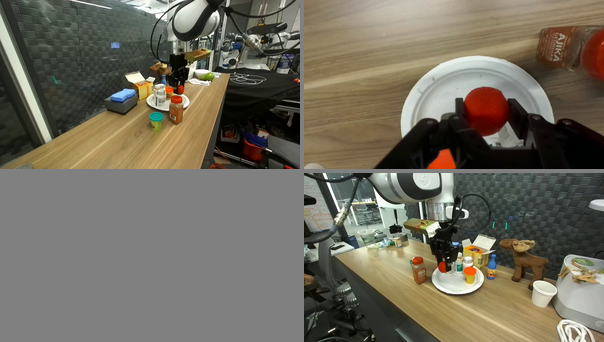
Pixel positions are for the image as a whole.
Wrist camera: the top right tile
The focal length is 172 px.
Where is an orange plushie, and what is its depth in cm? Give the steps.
Pixel: (487, 119)
Edges: (475, 88), (497, 131)
Apparent span = √((497 − 475)² + (131 − 88)²) = 48 px
Physical span ≈ 4.4 cm
Depth = focal length × physical span ÷ apparent span = 172 × 4.4 ÷ 48 = 15.8 cm
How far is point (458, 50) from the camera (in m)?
0.236
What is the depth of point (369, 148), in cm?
29.1
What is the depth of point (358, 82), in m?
0.257
